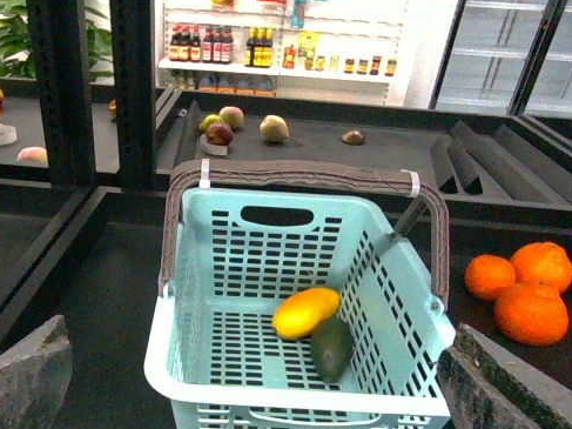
The side of the image the avocado at pixel [330, 339] must move toward to reach the light green fruit at pixel [213, 118] is the left.
toward the light green fruit at pixel [213, 118], the camera-relative depth direction for the basket at pixel [262, 424]: farther
Along the camera's depth axis, the avocado at pixel [330, 339] relative to the light green fruit at pixel [213, 118] is closer.
The way the basket at pixel [262, 424] must go, vertically in the frame, to land at the light green fruit at pixel [213, 118] is up.
